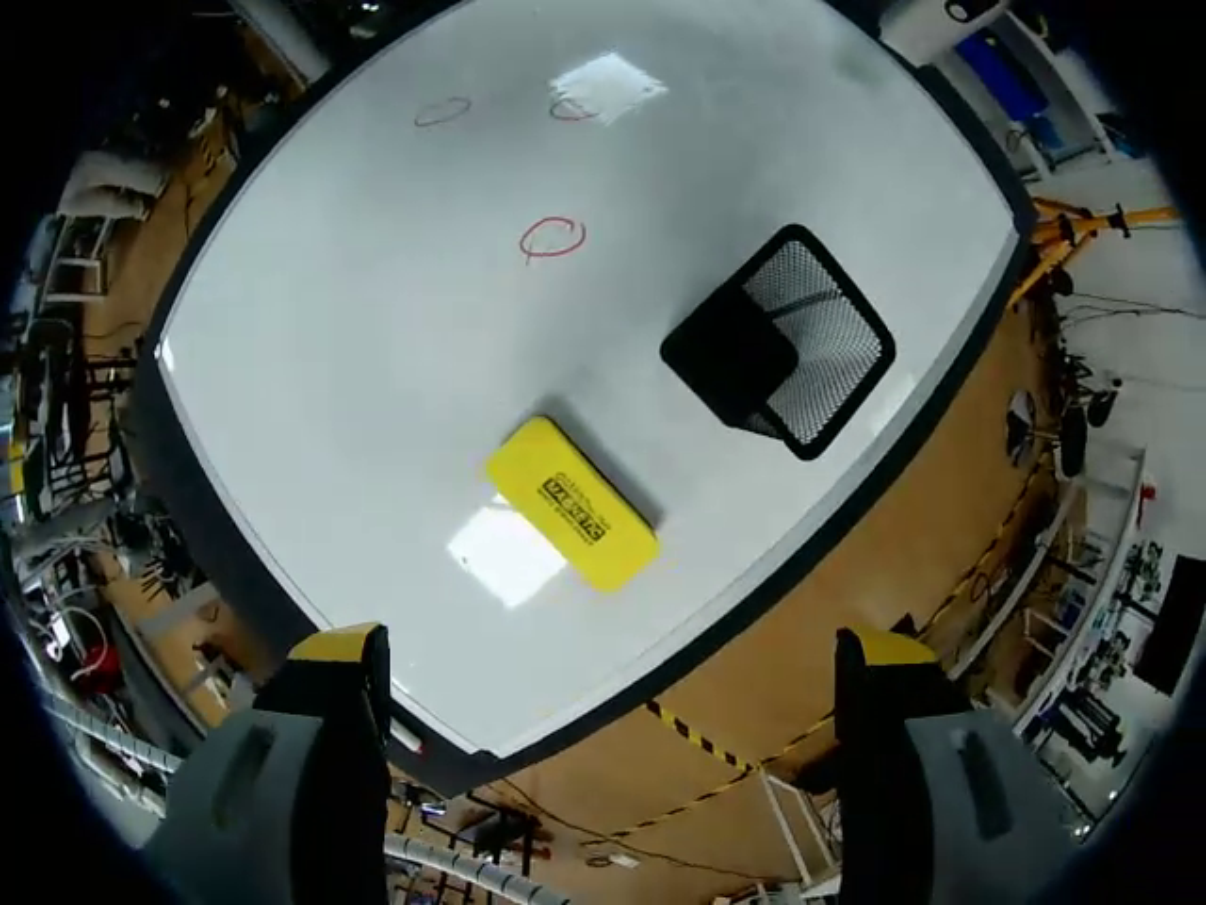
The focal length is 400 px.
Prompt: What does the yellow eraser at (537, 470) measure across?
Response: 4.9 centimetres.

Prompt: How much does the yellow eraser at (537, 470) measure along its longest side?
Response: 10.9 centimetres.

